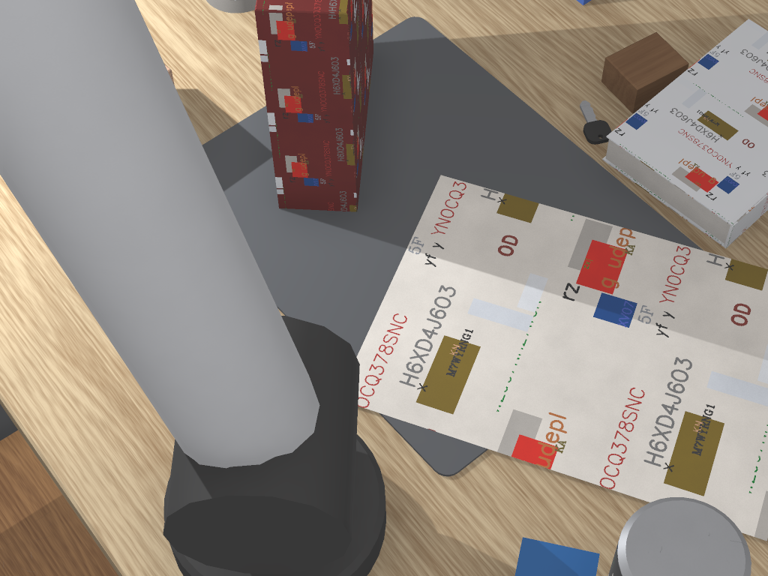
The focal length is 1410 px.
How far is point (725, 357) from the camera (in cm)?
98.1
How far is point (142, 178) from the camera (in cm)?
57.9
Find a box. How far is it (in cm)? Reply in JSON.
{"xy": [316, 97], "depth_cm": 95.5}
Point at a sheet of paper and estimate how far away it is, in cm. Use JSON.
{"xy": [579, 350], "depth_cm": 98.6}
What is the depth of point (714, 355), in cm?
98.2
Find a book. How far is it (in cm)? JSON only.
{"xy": [706, 139], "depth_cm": 106.1}
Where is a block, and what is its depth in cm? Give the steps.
Pixel: (642, 70)
Endpoints: (612, 92), (669, 44)
Size in the image = sqrt((669 - 612)**2 + (92 - 44)**2) = 75 px
Actual size ~ 5.8 cm
Distance = focal length * actual size / size in the image = 1410 * 5.8 / 75 = 109.0 cm
